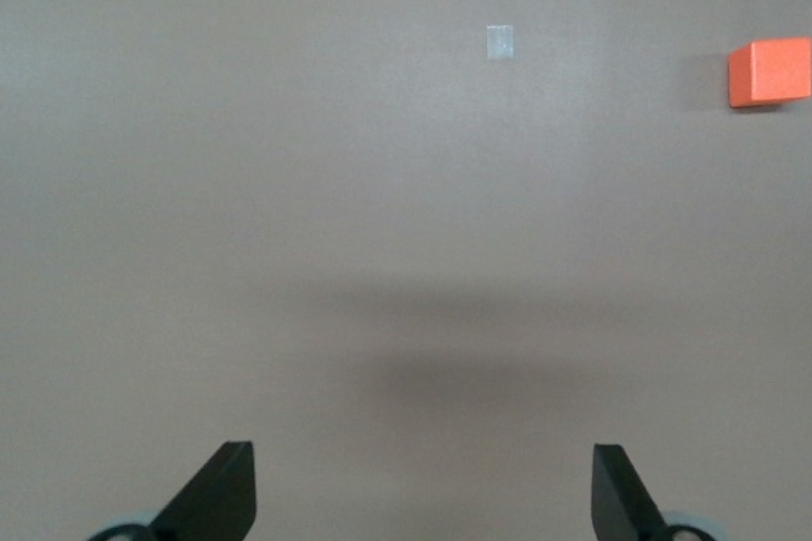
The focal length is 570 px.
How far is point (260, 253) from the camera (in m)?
0.564
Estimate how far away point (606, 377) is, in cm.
56.0
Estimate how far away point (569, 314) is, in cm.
55.5
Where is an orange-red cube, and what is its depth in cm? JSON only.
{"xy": [771, 70], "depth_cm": 47.7}
